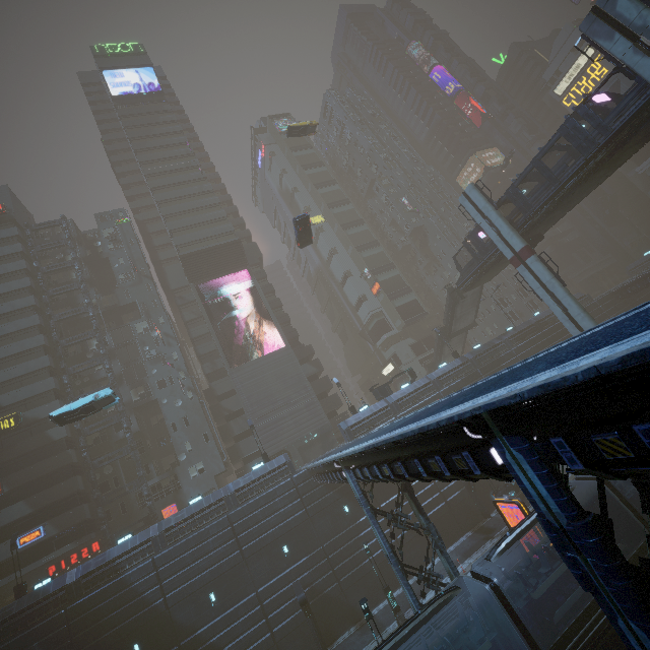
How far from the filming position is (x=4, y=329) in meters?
39.5

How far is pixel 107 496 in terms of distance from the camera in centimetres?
3516

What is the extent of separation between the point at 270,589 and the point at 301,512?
574 cm

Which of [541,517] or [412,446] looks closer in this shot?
[541,517]

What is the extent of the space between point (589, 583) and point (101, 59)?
8546 centimetres

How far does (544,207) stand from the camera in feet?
89.6

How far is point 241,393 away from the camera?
42750mm

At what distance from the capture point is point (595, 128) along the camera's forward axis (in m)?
22.5

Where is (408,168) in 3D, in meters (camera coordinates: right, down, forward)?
(19.45, -36.42, 75.44)

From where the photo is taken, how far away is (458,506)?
31172 mm

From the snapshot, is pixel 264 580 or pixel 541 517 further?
pixel 264 580

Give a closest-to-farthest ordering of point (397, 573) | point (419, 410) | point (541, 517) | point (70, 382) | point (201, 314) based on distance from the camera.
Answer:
point (541, 517) < point (419, 410) < point (397, 573) < point (70, 382) < point (201, 314)

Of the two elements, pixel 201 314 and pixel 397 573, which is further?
pixel 201 314

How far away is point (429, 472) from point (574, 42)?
354 feet

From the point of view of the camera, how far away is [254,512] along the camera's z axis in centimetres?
2784

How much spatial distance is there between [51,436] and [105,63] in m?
62.8

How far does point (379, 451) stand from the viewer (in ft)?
39.3

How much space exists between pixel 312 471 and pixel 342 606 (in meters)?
10.7

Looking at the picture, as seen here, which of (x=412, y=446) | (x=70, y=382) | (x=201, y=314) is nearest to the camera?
(x=412, y=446)

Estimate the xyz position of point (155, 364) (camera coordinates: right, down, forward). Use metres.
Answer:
(-22.83, 5.28, 43.88)

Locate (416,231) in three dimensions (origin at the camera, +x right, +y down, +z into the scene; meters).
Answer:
(19.90, -20.34, 70.38)

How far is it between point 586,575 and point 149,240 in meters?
61.5

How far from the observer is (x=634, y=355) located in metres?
3.36
